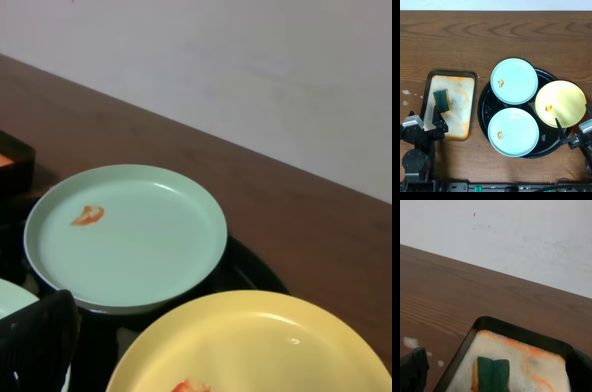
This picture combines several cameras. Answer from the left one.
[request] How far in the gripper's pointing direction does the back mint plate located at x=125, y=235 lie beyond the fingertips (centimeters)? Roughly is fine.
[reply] 23 centimeters.
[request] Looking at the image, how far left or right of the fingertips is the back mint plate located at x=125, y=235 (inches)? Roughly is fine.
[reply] Left: 5 inches.
